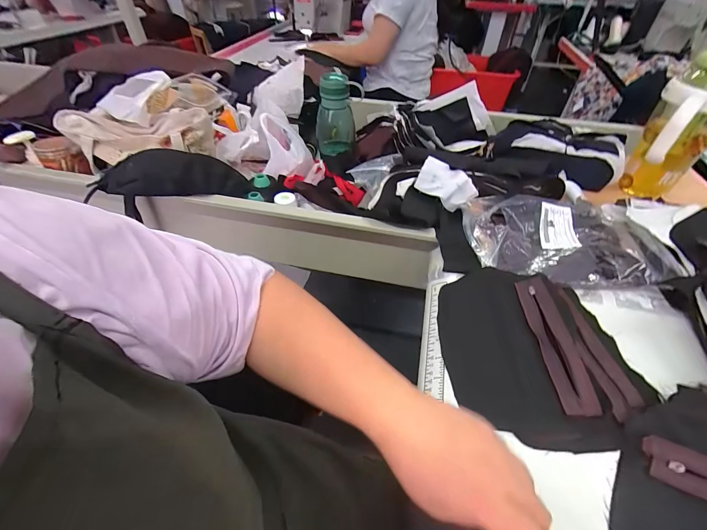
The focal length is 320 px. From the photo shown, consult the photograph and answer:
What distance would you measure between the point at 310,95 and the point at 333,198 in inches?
16.80

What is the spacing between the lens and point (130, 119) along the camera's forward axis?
613mm

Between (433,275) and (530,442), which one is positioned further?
(433,275)

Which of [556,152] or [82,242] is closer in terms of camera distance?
[82,242]

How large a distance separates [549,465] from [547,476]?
0.01 m

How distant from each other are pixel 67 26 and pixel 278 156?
5.964 ft

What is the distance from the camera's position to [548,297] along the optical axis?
41.4cm

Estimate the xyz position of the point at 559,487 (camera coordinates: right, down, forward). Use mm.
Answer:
(185, 200, 287)

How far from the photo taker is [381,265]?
2.009ft

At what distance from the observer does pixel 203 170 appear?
0.59 meters

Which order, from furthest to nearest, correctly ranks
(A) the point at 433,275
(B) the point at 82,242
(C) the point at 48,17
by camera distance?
(C) the point at 48,17 > (A) the point at 433,275 > (B) the point at 82,242

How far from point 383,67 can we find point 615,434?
1328 mm

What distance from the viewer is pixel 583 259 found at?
45.5cm

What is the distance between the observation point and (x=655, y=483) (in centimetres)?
27.8

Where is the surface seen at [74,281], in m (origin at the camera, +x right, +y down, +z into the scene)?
(-0.142, 0.008, 0.167)

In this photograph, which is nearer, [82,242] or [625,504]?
[82,242]

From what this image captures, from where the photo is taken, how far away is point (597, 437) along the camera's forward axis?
1.019 feet

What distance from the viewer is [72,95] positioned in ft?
2.50

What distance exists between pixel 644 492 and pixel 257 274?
397mm

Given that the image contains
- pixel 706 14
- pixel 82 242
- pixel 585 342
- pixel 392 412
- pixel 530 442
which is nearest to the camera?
pixel 82 242

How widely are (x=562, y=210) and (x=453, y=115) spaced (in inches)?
13.59

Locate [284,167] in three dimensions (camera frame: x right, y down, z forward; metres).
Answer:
(-0.143, -0.204, 0.668)

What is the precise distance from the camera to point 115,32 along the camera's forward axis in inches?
64.84
